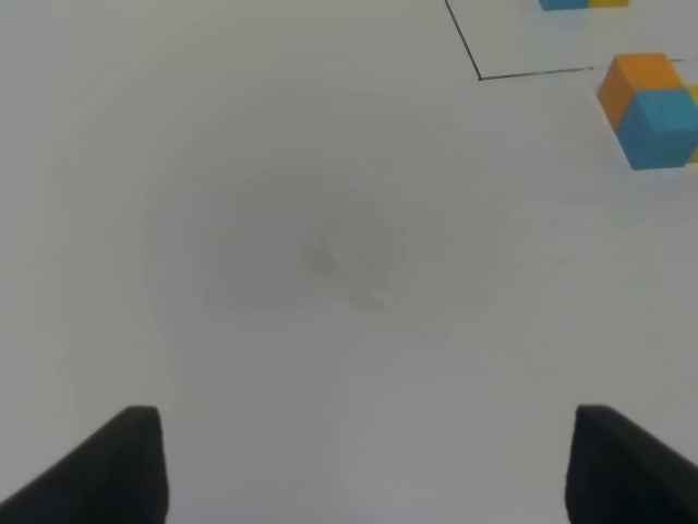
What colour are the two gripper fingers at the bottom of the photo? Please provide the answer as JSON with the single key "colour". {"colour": "black"}
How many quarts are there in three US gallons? 12 quarts
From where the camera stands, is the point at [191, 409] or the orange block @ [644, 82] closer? The point at [191, 409]
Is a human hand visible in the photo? No, none is visible.
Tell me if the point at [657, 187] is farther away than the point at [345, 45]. No
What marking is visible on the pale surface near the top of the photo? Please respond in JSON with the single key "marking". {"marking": "thin dark lines meeting at a corner"}
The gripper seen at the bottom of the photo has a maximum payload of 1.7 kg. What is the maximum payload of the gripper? 1.7 kg
